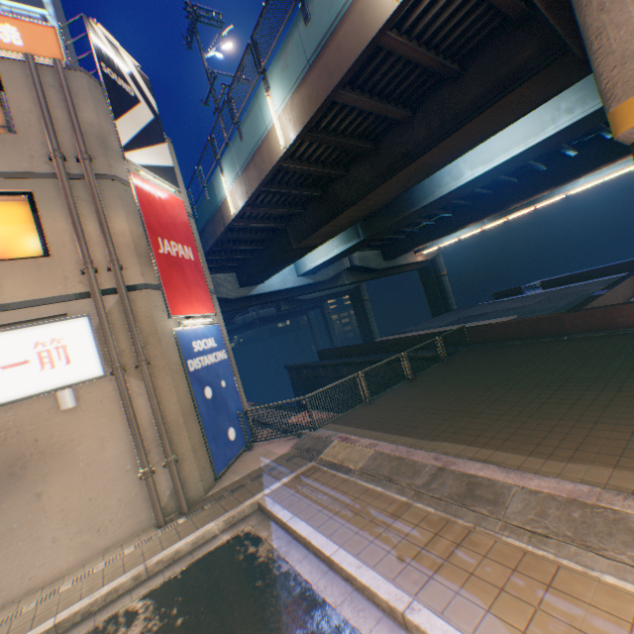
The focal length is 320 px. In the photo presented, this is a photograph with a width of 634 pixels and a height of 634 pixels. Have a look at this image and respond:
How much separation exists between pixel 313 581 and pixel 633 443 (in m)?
5.64

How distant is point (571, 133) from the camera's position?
487 inches

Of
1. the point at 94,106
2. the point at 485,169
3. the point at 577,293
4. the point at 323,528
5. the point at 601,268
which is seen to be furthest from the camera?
the point at 601,268

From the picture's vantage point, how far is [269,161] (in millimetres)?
11477

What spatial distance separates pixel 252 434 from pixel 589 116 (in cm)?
1634

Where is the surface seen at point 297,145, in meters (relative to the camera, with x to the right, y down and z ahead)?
(-0.66, -5.90, 10.88)

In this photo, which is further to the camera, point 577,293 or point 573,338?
point 577,293

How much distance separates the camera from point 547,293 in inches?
1110

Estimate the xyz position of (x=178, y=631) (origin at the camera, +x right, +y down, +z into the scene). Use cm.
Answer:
(-202, 460, 464)

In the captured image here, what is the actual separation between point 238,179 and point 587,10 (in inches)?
475

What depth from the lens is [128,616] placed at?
5.21 m

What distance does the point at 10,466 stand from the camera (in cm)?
645

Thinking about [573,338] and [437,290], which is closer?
[573,338]

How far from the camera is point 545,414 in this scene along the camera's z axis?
7.02m

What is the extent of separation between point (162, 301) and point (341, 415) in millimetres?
6784

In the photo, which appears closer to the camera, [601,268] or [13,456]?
[13,456]

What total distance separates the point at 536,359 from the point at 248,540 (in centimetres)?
1057

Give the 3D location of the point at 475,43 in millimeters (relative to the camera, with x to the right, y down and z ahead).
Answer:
(4100, -7108, 8227)

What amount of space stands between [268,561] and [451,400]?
648cm

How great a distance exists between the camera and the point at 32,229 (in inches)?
305

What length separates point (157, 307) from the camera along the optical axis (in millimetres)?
8562

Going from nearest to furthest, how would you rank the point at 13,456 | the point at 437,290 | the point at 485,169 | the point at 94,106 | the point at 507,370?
the point at 13,456 < the point at 94,106 < the point at 507,370 < the point at 485,169 < the point at 437,290

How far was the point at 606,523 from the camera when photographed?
393 centimetres
